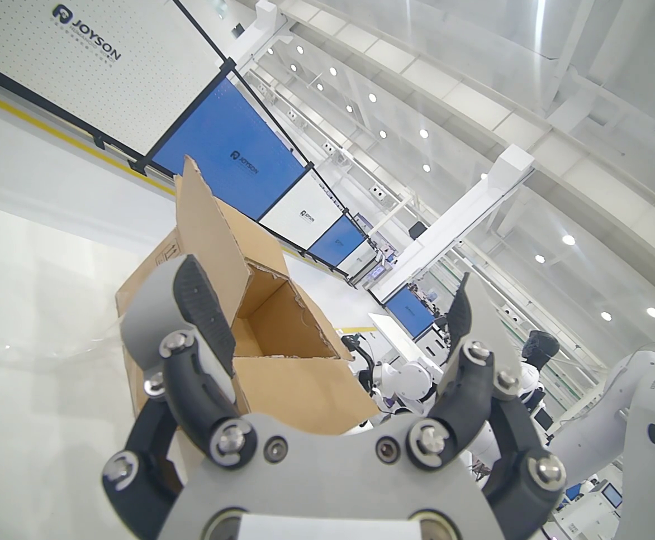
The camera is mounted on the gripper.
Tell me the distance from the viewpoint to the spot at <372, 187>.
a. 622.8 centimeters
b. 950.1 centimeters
b.
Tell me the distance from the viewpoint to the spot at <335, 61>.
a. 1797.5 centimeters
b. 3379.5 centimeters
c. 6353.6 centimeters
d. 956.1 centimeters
d.
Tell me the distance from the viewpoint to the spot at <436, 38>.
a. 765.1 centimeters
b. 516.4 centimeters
a.
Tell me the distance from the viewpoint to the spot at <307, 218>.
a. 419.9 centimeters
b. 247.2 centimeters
a.
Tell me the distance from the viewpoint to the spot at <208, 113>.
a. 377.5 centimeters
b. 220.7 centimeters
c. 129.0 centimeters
b.
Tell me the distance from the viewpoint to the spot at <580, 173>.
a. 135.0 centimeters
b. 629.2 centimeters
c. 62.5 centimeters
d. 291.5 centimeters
b.
